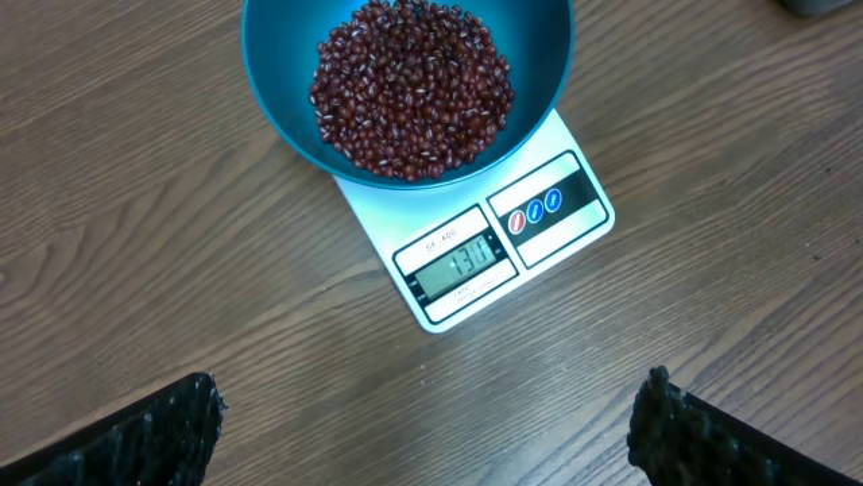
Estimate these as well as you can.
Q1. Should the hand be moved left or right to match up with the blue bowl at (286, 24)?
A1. Left.

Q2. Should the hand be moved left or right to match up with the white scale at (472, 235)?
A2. Right.

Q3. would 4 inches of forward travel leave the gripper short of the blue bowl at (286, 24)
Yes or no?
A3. Yes.

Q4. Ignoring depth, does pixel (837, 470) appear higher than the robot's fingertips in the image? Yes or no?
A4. No.

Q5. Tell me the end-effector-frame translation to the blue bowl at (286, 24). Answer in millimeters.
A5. 83 millimeters left / 75 millimeters up / 205 millimeters forward.

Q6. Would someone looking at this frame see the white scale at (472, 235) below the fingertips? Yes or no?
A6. No.

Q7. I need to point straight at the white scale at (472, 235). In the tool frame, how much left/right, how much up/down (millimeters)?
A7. 26 millimeters right / 51 millimeters down.

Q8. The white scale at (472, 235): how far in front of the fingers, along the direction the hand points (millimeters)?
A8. About 194 millimeters.

